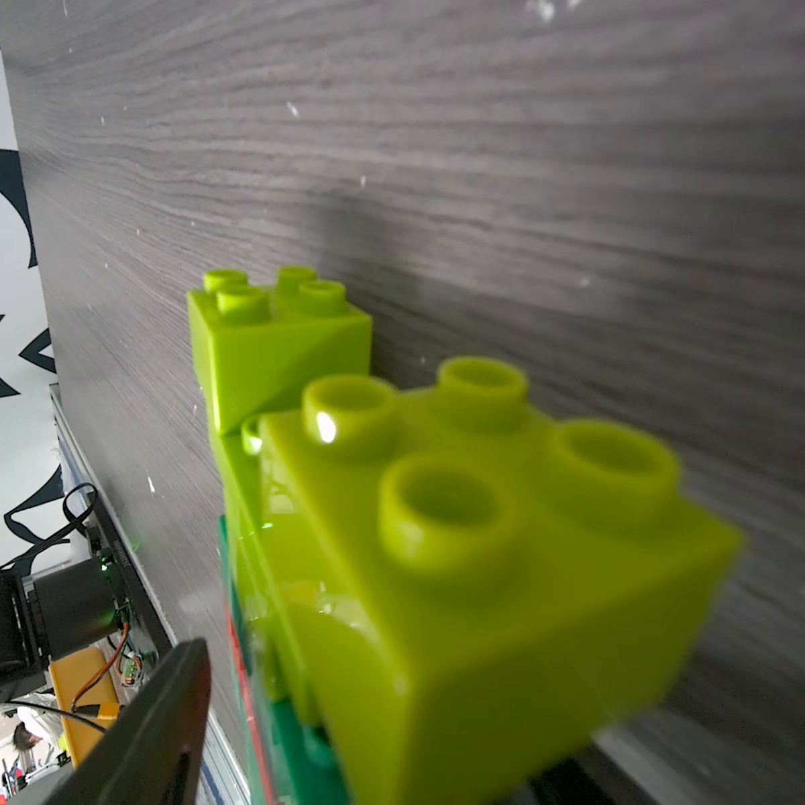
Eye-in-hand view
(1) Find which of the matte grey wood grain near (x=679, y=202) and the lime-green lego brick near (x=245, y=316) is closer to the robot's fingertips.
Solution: lime-green lego brick
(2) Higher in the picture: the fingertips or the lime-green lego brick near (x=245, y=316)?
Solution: the lime-green lego brick near (x=245, y=316)
